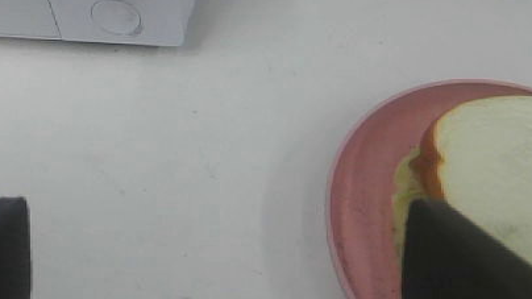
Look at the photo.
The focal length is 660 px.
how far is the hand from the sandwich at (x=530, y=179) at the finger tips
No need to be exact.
approx. 0.30 m
